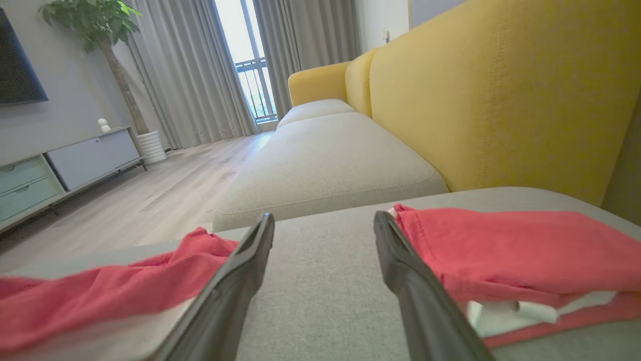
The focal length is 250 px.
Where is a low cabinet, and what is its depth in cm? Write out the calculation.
Location: (65, 165)
Edges: (53, 149), (72, 194)
Apparent size = √((72 − 53)² + (194 − 149)²) = 49 px
Real size ≈ 35.9 cm
Depth = focal length × real size / apparent size = 250 × 35.9 / 49 = 183.2 cm
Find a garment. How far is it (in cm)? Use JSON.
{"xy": [99, 291], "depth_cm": 22.6}
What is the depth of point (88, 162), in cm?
203.8
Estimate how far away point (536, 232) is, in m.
0.217
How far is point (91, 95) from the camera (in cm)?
250.1
